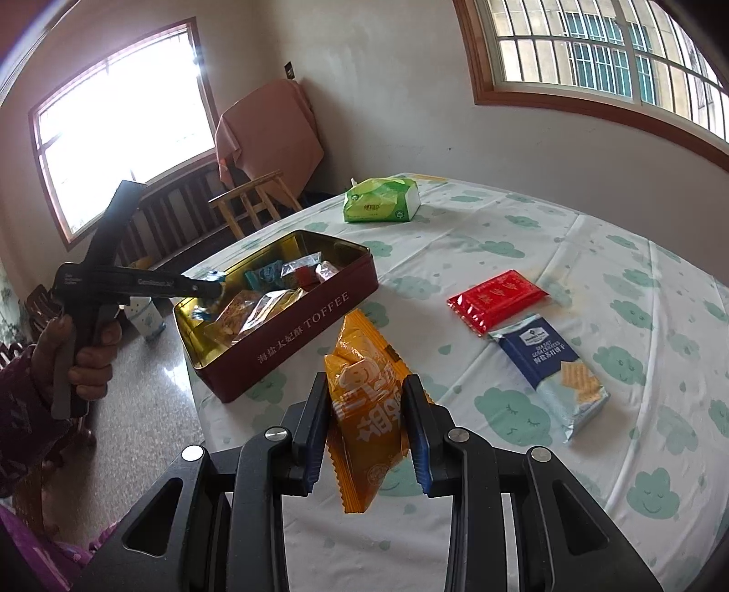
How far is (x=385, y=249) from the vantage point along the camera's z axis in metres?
0.43

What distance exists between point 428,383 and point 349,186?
7.406 feet

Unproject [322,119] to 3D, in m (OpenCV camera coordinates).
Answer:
(-0.363, -1.582, 1.945)

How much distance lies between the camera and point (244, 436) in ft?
0.72

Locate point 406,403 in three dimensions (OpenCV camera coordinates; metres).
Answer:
(0.015, 0.035, 0.099)

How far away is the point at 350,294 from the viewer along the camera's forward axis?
320 mm

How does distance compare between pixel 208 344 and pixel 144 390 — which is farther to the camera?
pixel 144 390

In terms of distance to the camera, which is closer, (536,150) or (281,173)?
(536,150)

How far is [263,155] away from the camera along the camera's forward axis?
6.204 feet

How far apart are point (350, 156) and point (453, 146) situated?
38.81 inches

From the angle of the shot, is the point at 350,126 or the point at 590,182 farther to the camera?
the point at 350,126

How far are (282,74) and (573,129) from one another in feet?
8.50

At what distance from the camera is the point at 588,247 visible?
1.098ft

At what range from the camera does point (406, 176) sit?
76.8 centimetres

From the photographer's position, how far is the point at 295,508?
16.3 cm

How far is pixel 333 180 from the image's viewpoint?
2334mm

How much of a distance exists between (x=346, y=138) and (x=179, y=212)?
1.71 metres
